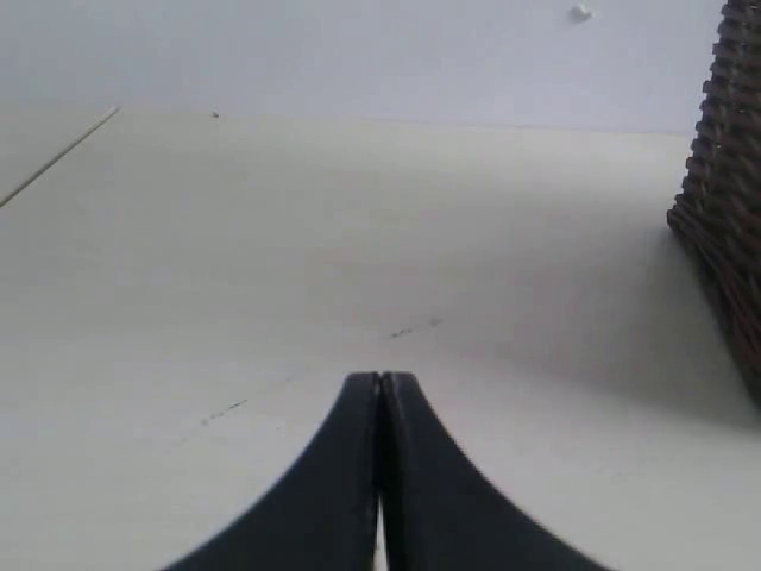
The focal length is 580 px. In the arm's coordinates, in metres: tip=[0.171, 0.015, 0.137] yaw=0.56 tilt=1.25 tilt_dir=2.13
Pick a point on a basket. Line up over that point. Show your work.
Basket: at (715, 217)
Going straight down, the gripper lands: below the picture
Offset right in the picture ≈ 0.238 m
Offset up in the picture ≈ 0.274 m
Picture right, in the arm's axes = (cos(yaw), sin(yaw)) = (cos(0.56), sin(0.56)) = (0.847, 0.531)
Picture up, in the arm's axes = (-sin(yaw), cos(yaw)) = (-0.531, 0.847)
Move = offset right × picture right + offset up × picture up = 0.238 × (0.847, 0.531) + 0.274 × (-0.531, 0.847) = (0.056, 0.358) m
Goal = tip + move = (0.171, 0.015) + (0.056, 0.358) = (0.227, 0.373) m
Length of the move = √(0.056² + 0.358²) = 0.362 m
Lined up before moving (within 0.02 m)? 0.362 ≥ 0.02, so no
